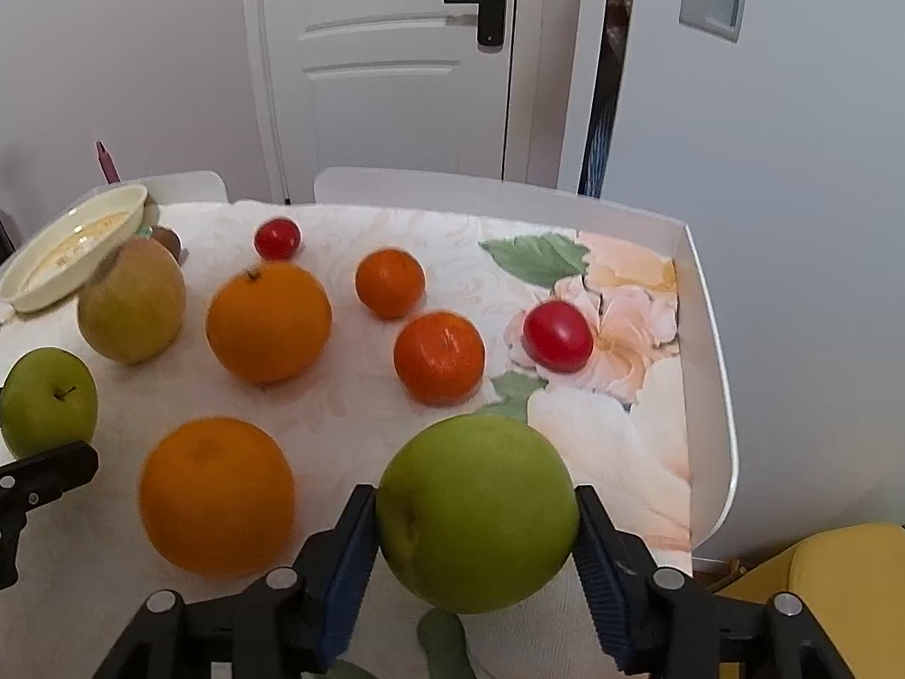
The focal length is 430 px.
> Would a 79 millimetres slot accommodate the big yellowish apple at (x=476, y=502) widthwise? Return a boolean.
true
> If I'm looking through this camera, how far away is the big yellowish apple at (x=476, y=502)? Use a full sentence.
The big yellowish apple at (x=476, y=502) lies at roughly 93 millimetres from the camera.
